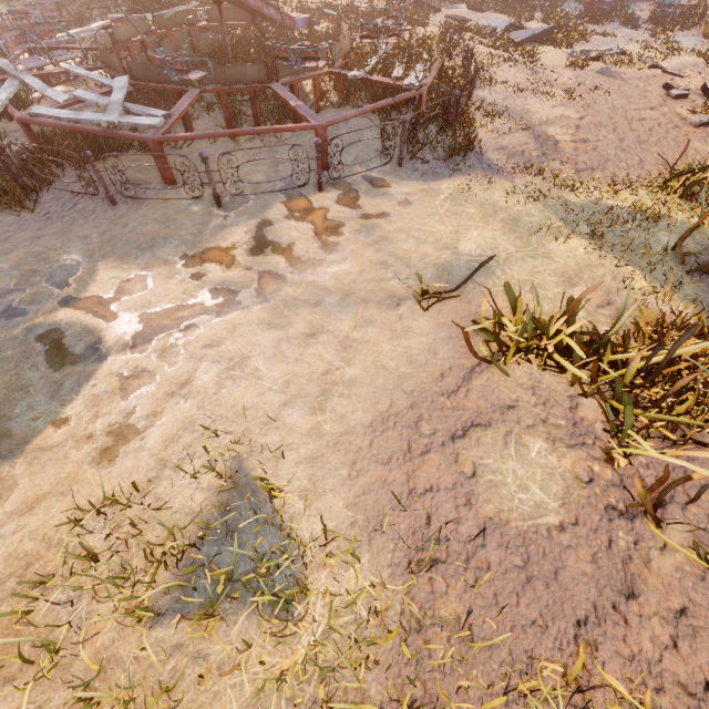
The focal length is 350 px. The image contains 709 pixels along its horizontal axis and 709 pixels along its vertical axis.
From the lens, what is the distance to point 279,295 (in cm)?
533

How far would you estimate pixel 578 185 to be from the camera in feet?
23.5

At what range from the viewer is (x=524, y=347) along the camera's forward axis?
4254mm

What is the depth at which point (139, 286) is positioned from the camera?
5402 mm

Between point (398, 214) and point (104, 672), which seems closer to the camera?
point (104, 672)

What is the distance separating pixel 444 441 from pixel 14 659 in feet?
13.1

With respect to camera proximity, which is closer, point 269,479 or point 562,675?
point 562,675

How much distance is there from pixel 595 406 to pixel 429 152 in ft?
20.5

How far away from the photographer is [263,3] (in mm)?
10789

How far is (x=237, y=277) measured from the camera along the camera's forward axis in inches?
218

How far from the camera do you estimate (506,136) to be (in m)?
8.22

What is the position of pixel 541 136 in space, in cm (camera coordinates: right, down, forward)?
(438, -511, 832)

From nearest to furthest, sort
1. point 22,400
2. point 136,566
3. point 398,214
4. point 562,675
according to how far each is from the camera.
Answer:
point 562,675, point 136,566, point 22,400, point 398,214

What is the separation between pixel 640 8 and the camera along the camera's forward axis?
19.6 meters

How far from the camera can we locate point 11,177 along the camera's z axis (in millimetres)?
6988

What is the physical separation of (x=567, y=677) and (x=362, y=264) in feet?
16.8

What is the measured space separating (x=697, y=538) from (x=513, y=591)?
182cm

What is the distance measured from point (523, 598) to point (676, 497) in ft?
6.22

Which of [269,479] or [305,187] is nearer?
[269,479]

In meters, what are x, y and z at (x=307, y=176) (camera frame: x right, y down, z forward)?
(-1.00, -3.77, 7.52)

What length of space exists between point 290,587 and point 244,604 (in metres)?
0.39

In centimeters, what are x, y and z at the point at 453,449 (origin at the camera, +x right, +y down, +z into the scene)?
(104, 100, 372)

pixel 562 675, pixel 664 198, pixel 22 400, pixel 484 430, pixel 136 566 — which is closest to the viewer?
pixel 562 675
